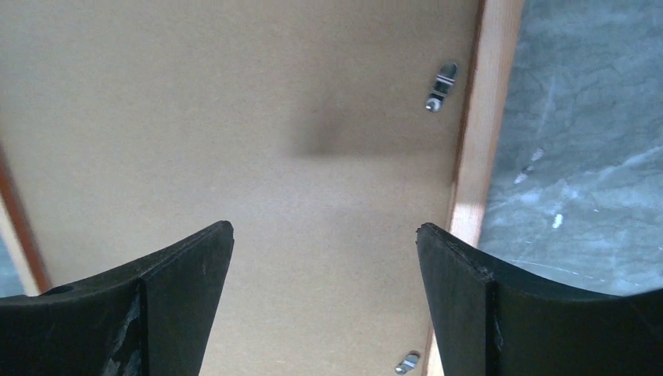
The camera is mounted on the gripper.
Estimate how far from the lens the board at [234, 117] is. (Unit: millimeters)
I'd estimate 197 millimeters.

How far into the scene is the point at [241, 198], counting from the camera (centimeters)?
Close to 21.6 centimeters.

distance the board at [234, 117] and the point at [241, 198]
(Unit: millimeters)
roughly 51 millimeters

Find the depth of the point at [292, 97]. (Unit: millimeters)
185 millimeters or so.

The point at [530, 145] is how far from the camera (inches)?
Its depth is about 6.5 inches.

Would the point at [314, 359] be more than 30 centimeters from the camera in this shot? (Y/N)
N

